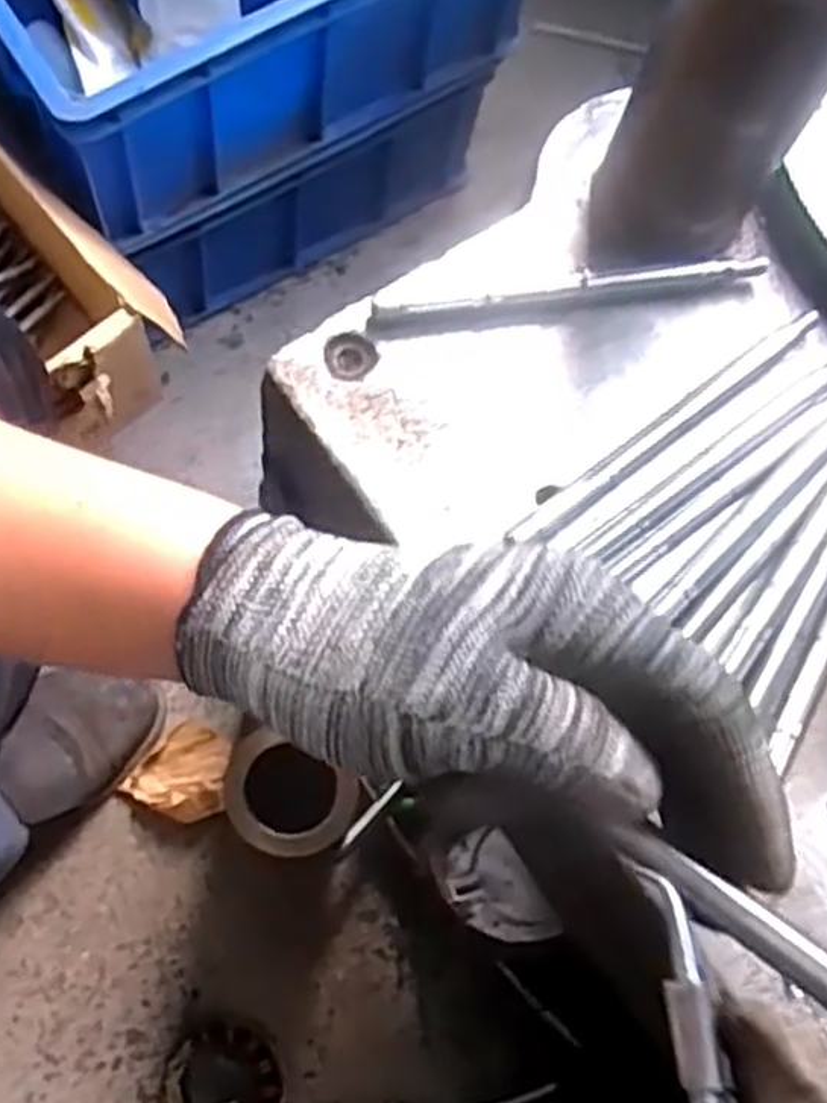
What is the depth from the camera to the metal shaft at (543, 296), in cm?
43.5
